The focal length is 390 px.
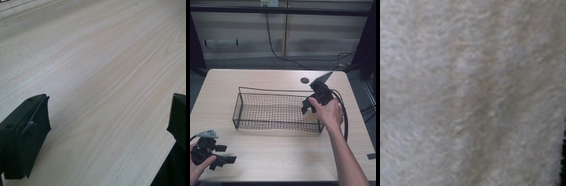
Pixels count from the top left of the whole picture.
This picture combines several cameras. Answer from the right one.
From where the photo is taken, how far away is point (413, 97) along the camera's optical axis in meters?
0.068

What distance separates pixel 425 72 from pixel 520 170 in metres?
0.028

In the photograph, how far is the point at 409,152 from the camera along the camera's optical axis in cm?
6.9

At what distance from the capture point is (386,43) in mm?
65

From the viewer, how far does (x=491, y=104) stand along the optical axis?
7.3cm

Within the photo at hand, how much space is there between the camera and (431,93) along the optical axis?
68mm

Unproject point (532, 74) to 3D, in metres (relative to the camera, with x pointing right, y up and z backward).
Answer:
(0.010, 0.003, -0.076)

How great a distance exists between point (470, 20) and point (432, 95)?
0.014 metres

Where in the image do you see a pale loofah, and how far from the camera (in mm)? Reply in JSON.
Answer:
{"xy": [434, 102], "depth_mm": 68}

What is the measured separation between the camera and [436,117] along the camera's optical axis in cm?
6.9

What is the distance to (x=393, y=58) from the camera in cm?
6.6

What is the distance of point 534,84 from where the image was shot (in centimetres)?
7.7

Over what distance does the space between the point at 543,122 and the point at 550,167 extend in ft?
0.036

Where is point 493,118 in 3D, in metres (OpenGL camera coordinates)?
(0.003, -0.005, -0.073)
